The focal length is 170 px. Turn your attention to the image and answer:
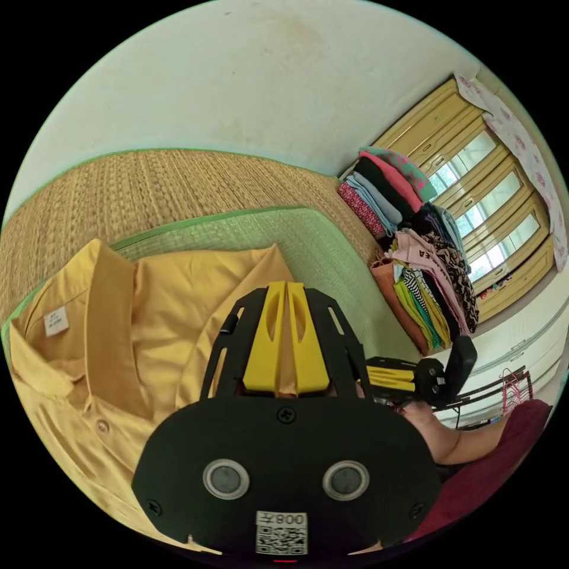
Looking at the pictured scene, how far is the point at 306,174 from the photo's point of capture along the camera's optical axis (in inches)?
25.82

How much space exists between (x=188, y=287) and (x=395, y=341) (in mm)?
521

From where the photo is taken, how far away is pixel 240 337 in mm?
79

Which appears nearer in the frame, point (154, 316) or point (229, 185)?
point (154, 316)

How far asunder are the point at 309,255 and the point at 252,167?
338 millimetres

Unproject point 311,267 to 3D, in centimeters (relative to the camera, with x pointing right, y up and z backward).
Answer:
(5.2, 4.6, -34.0)

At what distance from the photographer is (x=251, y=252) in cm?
24.9

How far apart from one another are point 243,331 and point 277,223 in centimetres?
31.2

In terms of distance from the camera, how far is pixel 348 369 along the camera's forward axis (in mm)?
65

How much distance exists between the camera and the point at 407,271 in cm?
42.2

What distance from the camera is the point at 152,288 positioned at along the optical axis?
151 millimetres

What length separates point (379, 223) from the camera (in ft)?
2.345

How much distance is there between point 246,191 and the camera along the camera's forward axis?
0.343 metres

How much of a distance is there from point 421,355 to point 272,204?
73.1cm

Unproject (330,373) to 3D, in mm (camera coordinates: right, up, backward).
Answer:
(19, -36, -64)

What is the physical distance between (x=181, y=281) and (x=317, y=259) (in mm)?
279

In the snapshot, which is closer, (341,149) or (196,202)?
(196,202)

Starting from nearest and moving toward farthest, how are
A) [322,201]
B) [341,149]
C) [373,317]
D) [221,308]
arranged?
1. [221,308]
2. [373,317]
3. [322,201]
4. [341,149]

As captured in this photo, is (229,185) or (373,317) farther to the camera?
(373,317)

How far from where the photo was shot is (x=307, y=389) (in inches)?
2.38

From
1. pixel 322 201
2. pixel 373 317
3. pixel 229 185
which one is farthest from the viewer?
pixel 322 201

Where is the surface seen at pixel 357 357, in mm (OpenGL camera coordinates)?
(33, -32, -71)

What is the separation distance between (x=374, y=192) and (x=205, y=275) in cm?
84.2
